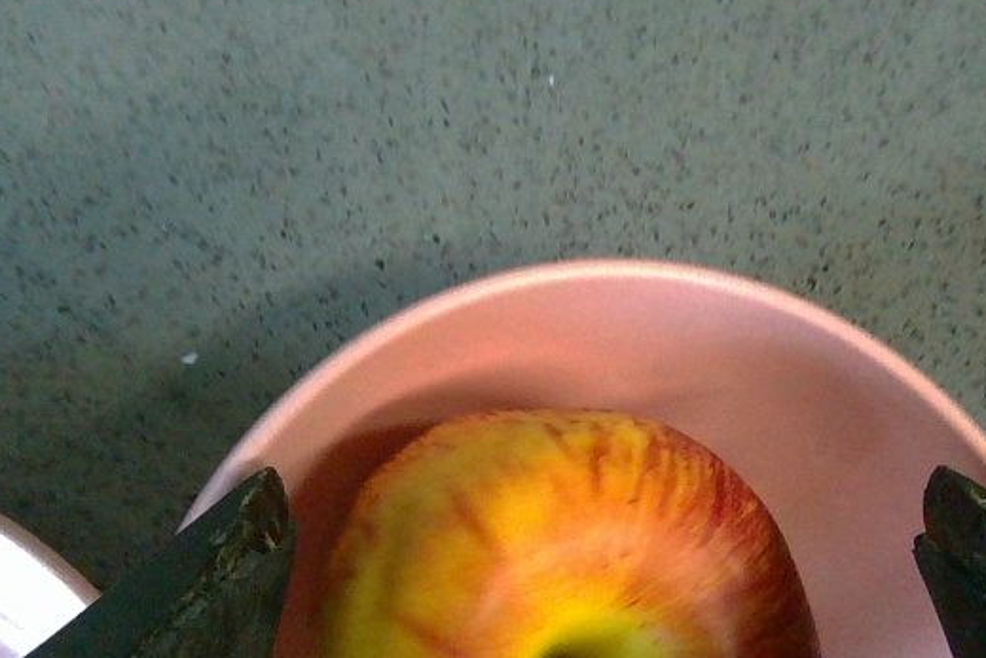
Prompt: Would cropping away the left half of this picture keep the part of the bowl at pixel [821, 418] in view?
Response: Yes.

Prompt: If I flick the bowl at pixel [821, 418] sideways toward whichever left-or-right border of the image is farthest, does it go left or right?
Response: Left.

